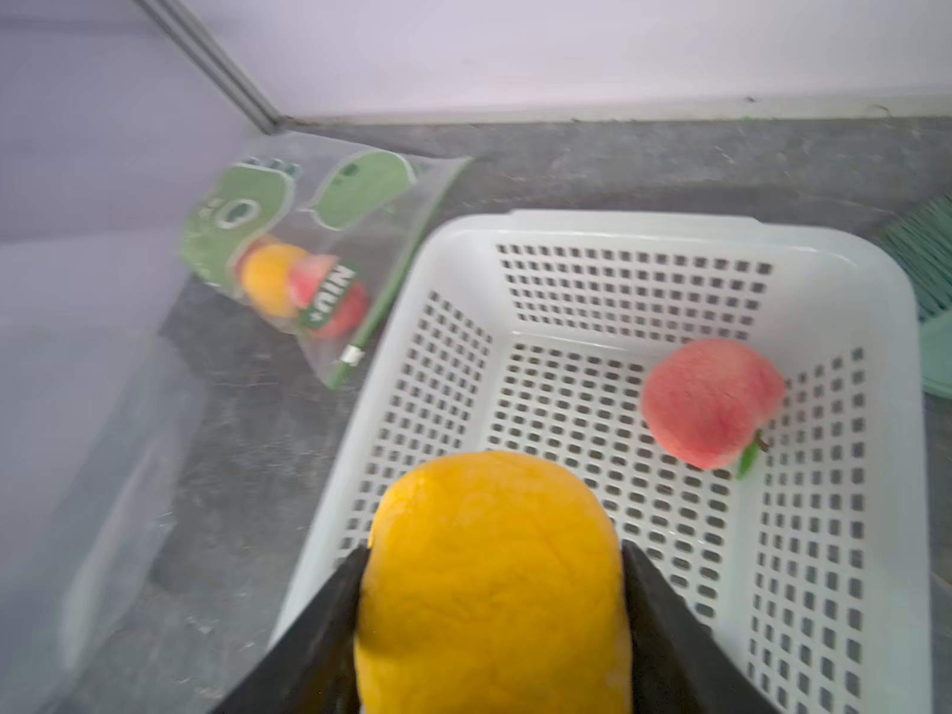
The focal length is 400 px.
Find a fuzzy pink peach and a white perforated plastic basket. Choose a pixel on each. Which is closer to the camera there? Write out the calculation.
Fuzzy pink peach: pixel (711, 401), depth: about 21.9 cm
White perforated plastic basket: pixel (844, 259), depth: about 18.9 cm
Comparison: 18.9 < 21.9
Closer: white perforated plastic basket
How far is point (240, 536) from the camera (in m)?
0.381
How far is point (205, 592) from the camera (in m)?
0.373
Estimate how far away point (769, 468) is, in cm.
24.0
